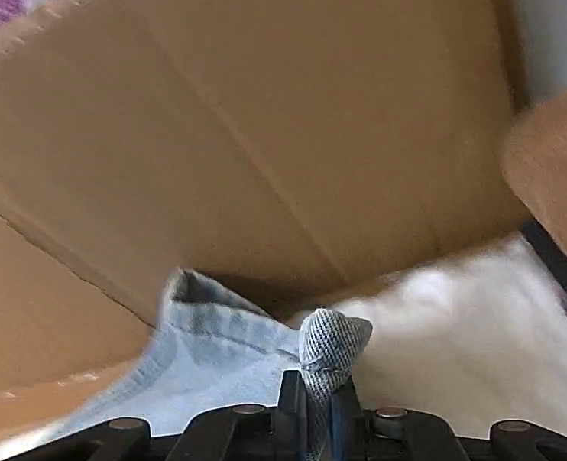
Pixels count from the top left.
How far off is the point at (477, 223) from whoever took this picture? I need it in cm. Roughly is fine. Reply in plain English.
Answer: The point at (477, 223) appears at a camera distance of 27 cm.
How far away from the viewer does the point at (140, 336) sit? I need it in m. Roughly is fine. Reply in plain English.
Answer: The distance from the camera to the point at (140, 336) is 0.31 m.
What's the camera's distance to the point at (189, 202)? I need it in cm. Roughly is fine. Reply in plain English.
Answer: The point at (189, 202) has a depth from the camera of 25 cm.
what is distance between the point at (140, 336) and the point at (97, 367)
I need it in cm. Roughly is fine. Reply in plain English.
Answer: The direct distance between the point at (140, 336) and the point at (97, 367) works out to 5 cm.
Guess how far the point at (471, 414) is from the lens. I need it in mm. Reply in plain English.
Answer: The distance from the camera to the point at (471, 414) is 227 mm.
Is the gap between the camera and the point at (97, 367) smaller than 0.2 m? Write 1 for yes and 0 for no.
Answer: 0
